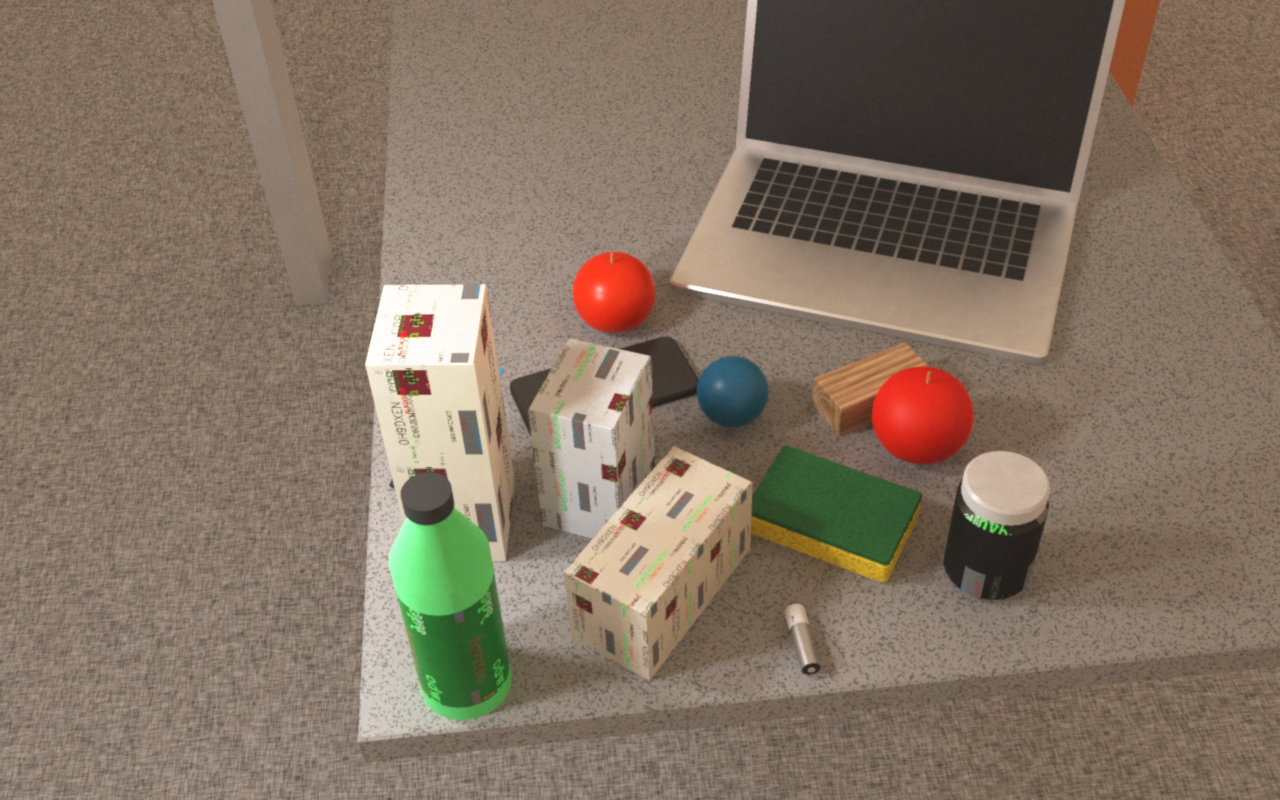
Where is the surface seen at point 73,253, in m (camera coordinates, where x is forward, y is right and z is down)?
(2.653, -1.080, -0.279)

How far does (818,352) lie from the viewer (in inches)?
46.08

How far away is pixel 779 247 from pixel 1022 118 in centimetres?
25.0

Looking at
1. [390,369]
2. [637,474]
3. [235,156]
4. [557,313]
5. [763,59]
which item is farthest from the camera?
[235,156]

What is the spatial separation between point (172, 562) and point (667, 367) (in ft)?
4.072

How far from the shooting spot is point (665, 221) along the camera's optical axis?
1302 mm

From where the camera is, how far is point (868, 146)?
1320mm

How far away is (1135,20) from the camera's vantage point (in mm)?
2588

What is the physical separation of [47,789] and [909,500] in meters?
1.363

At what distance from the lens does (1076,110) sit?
124.0 centimetres

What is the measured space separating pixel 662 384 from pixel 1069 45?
1.539ft

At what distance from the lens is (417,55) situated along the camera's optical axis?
152.2 cm

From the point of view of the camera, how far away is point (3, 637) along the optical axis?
2.027 metres

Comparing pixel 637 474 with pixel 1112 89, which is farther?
pixel 1112 89

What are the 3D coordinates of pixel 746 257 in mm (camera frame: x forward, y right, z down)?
(1243, 95, -127)

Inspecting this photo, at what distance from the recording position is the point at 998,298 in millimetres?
1193

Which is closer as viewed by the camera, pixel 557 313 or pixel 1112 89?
pixel 557 313
